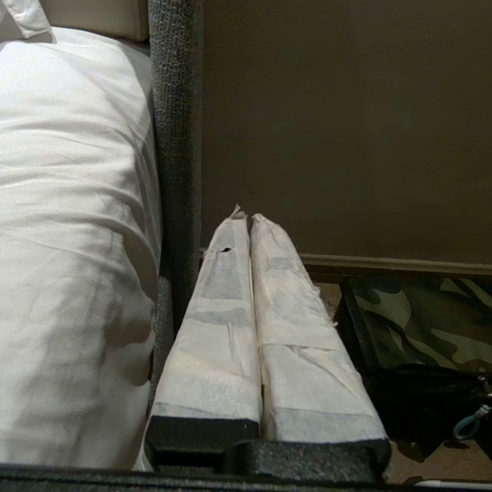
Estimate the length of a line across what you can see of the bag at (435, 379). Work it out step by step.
Actual size ≈ 29.7 cm
Endpoints: (417, 445), (465, 279)
Apparent size = sqrt((465 - 417)^2 + (445 - 279)^2) = 173 px
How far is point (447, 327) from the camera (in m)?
0.714
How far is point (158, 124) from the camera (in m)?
0.456
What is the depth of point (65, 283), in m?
0.266
